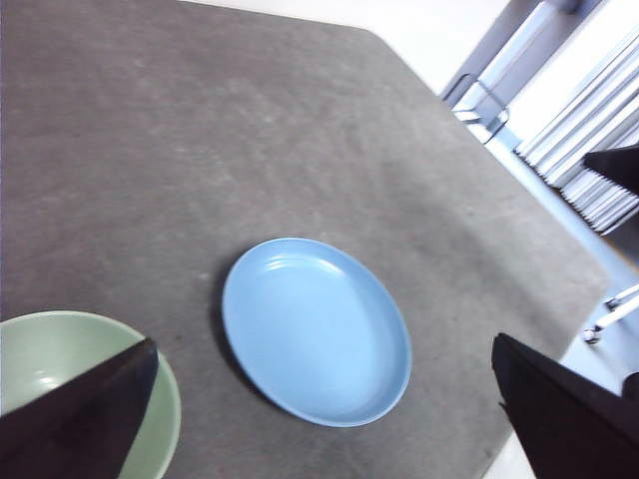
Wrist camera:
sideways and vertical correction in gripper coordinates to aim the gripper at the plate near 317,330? 1.1 centimeters left, 17.2 centimeters down
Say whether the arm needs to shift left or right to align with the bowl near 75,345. left
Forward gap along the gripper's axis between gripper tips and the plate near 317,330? 28.7 centimeters
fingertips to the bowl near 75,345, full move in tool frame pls 17.2 centimeters left, 10.5 centimeters down, 16.0 centimeters forward
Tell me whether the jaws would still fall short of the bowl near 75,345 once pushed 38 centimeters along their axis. no
